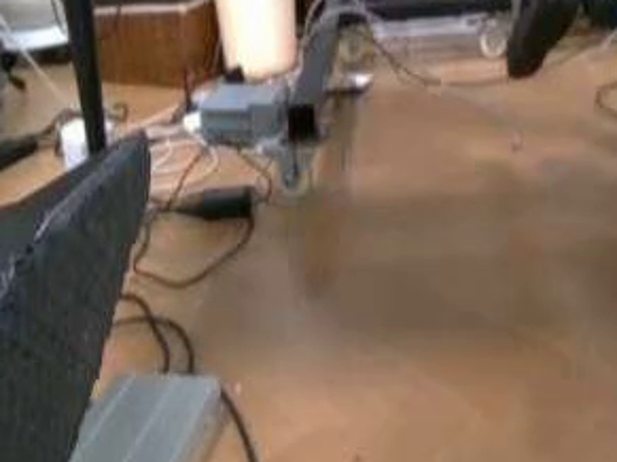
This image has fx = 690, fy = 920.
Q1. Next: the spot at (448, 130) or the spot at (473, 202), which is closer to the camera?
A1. the spot at (473, 202)

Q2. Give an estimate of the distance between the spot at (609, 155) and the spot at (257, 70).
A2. 1.01 metres

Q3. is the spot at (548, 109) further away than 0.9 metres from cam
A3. yep

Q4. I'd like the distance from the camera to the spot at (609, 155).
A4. 1.27 metres

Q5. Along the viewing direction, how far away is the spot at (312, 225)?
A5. 1.21 metres

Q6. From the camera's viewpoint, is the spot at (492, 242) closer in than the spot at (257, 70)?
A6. yep

